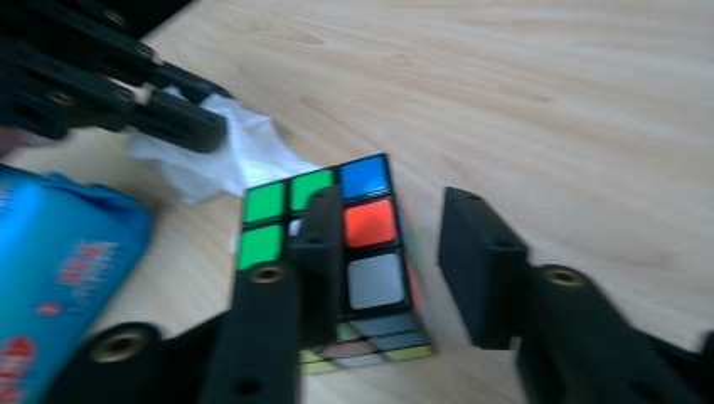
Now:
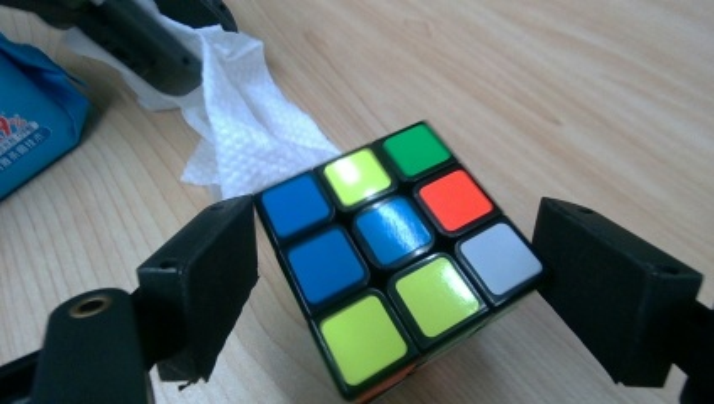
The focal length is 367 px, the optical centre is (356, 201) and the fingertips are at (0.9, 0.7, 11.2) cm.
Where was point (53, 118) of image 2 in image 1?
[122, 234]
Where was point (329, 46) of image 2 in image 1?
[325, 102]
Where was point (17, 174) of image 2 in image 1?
[107, 287]
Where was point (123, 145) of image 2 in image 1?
[181, 240]
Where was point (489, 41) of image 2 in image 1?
[463, 49]
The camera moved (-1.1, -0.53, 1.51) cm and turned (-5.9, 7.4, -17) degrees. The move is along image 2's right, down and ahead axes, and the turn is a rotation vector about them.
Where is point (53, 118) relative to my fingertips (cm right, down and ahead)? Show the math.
Same point in image 1: (122, 234)
Lens distortion: small
Corrected for the turn = (122, 234) rotated by (5.9, -7.4, 17) degrees = (54, 113)
Disparity in y = 113 − 118 = -5 px, too small to triangulate
Depth ≈ 16.5 cm
Right of the camera ≈ -13.8 cm
Down from the camera ≈ -3.8 cm
Offset = (right, down, depth) − fingertips = (-13.8, -3.8, 16.5) − (0.9, 0.7, 11.2) = (-14.7, -4.5, 5.3) cm
Between the fingers? no
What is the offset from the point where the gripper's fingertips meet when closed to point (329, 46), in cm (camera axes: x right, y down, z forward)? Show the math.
Same point in image 1: (325, 102)
Lens distortion: small
Corrected for the turn = (325, 102) rotated by (5.9, -7.4, 17) degrees = (313, 47)
Disparity in x = 313 − 329 = -16 px
Pixels from centre = 313 − 356 = -43 px
Depth = (focal length × move right − pixels from centre × move ahead) / disparity = (367 × (-1.1) − (-43) × 1.51) / (-16) = (-403.7 − (-64.93)) / (-16) = -338.77 / (-16) = 21.2 cm
Right of the camera = (x − centre x) × depth / focal length = (329 − 356) × 21.2 / 367 = -1.6 cm
Down from the camera = (y − centre y) × depth / focal length = (46 − 201) × 21.2 / 367 = -9.0 cm
Offset = (right, down, depth) − fingertips = (-1.6, -9.0, 21.2) − (0.9, 0.7, 11.2) = (-2.5, -9.7, 10.0) cm
Between the fingers? no
